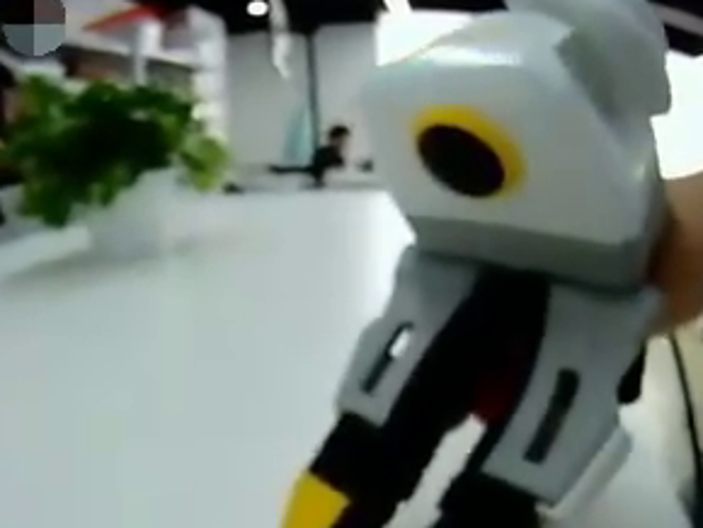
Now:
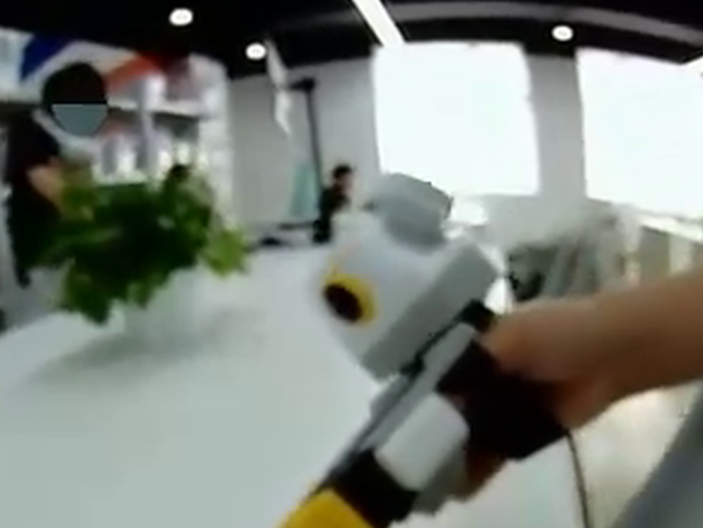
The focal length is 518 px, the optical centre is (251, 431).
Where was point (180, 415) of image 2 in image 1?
[135, 313]
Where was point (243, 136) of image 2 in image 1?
[238, 92]
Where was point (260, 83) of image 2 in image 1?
[259, 38]
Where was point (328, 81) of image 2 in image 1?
[329, 43]
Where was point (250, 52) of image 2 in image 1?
[252, 8]
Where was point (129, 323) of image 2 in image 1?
[94, 235]
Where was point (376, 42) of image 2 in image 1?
[382, 6]
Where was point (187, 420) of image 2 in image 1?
[143, 316]
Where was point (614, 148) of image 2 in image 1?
hidden
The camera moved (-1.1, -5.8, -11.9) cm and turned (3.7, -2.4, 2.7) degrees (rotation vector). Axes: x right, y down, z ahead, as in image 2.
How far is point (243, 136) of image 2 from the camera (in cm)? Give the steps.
In image 1: (238, 92)
Lens distortion: too large to triangulate
Depth by eye ≈ 458.7 cm
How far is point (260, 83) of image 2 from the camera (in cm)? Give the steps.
In image 1: (259, 38)
Lens distortion: too large to triangulate
Depth by eye ≈ 430.9 cm
